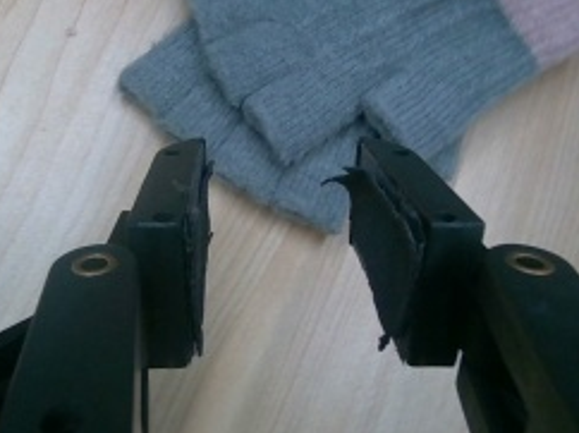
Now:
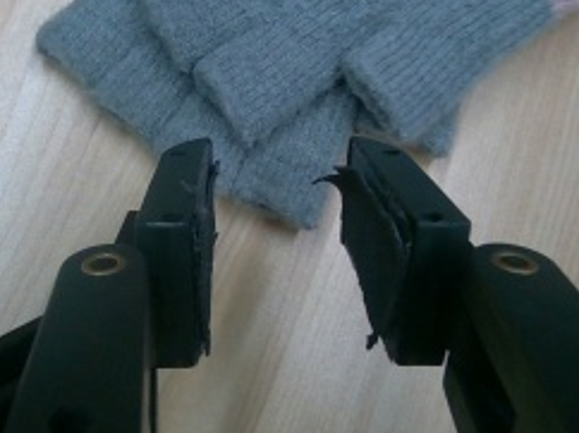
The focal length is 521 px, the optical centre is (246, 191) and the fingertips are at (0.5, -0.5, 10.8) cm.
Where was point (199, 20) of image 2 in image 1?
[248, 66]
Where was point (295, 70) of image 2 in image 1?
[324, 106]
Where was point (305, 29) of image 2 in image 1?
[332, 75]
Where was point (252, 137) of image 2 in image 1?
[288, 158]
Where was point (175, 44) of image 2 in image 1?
[229, 84]
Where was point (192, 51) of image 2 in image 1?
[242, 90]
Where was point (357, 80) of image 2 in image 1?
[374, 114]
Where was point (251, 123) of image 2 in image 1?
[288, 146]
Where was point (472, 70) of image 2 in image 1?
[470, 109]
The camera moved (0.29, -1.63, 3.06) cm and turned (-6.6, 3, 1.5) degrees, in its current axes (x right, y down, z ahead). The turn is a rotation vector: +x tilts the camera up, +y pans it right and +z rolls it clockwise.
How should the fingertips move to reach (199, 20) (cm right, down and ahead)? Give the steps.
Match in image 1: (248, 66)
Lens distortion: small
Without the rotation = (248, 66) rotated by (6.6, -3, -1.5) degrees = (216, 1)
Shift in y = 1 − 20 = -19 px
Pixels from centre = 1 − 191 = -190 px
Depth = (focal length × move down − pixels from centre × move ahead) ÷ shift = (521 × (-1.63) − (-190) × 3.06) ÷ (-19) = (-849.23 − (-581.4)) ÷ (-19) = -267.83 ÷ (-19) = 14.1 cm
Right of the camera = (x − centre x) × depth ÷ focal length = (199 − 246) × 14.1 ÷ 521 = -1.3 cm
Down from the camera = (y − centre y) × depth ÷ focal length = (20 − 191) × 14.1 ÷ 521 = -4.6 cm
From the fingertips = (right, down, depth) − fingertips = (-1.3, -4.6, 14.1) − (0.5, -0.5, 10.8) = (-1.8, -4.1, 3.3) cm
Between the fingers? no
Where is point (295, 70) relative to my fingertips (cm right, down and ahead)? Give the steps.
Match in image 1: (324, 106)
Lens distortion: small
Without the rotation = (324, 106) rotated by (6.6, -3, -1.5) degrees = (295, 42)
Shift in y = 42 − 70 = -28 px
Pixels from centre = 42 − 191 = -149 px
Depth = (focal length × move down − pixels from centre × move ahead) ÷ shift = (521 × (-1.63) − (-149) × 3.06) ÷ (-28) = (-849.23 − (-455.94)) ÷ (-28) = -393.29 ÷ (-28) = 14.0 cm
Right of the camera = (x − centre x) × depth ÷ focal length = (295 − 246) × 14.0 ÷ 521 = 1.3 cm
Down from the camera = (y − centre y) × depth ÷ focal length = (70 − 191) × 14.0 ÷ 521 = -3.3 cm
From the fingertips = (right, down, depth) − fingertips = (1.3, -3.3, 14.0) − (0.5, -0.5, 10.8) = (0.8, -2.8, 3.2) cm
Between the fingers? no
